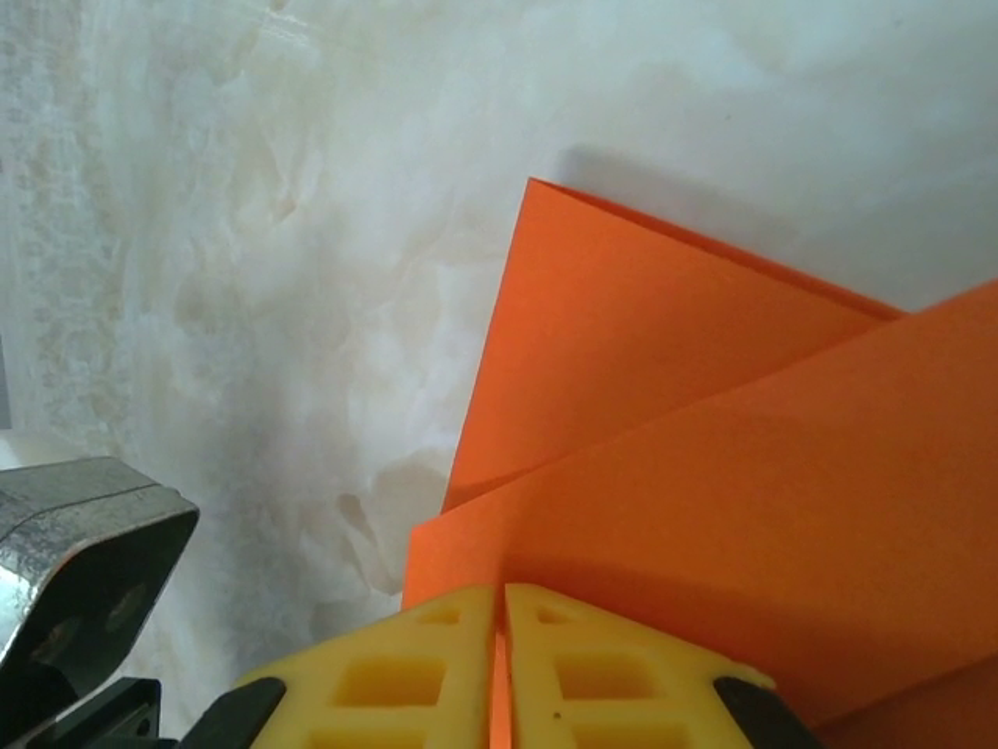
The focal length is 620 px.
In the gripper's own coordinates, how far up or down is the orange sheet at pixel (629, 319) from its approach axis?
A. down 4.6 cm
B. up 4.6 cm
B
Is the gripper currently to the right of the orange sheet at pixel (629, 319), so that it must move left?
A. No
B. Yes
A
